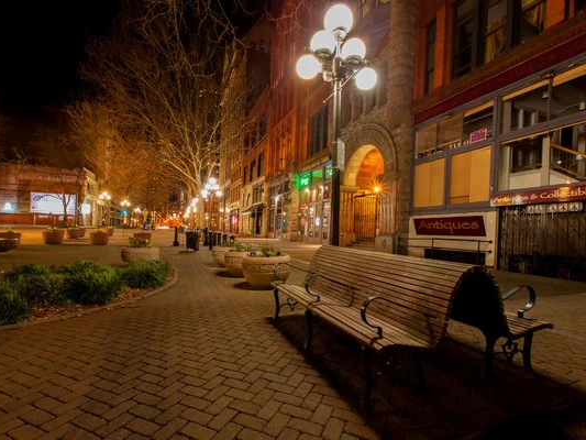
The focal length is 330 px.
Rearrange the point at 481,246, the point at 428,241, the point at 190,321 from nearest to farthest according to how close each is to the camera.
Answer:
1. the point at 190,321
2. the point at 481,246
3. the point at 428,241

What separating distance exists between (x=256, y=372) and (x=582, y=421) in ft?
9.01

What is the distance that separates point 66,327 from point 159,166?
2241 cm

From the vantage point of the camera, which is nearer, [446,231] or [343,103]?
[446,231]

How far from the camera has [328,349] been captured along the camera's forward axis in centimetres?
398

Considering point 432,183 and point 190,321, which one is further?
point 432,183

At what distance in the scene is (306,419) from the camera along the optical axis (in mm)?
2532

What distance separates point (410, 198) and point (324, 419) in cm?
1384

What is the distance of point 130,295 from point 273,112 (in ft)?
99.4

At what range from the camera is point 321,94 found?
23.5 meters

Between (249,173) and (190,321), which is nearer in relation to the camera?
(190,321)

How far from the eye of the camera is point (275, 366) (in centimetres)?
345

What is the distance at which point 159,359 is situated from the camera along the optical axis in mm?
3545

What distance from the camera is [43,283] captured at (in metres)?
5.31

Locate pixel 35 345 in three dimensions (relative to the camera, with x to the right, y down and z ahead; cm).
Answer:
(-306, 150, 379)

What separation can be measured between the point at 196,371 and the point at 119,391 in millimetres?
705

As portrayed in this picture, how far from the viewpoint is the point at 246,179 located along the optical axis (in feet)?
148

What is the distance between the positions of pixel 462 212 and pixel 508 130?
323 centimetres

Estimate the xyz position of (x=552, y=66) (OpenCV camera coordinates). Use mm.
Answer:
(7797, -4617, 10098)

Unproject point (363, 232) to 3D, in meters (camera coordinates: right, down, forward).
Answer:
(4.32, 0.78, 20.31)

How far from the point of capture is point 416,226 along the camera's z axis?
14751mm

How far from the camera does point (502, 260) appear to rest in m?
11.3

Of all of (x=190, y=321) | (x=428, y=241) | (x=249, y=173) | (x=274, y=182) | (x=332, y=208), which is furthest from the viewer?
(x=249, y=173)
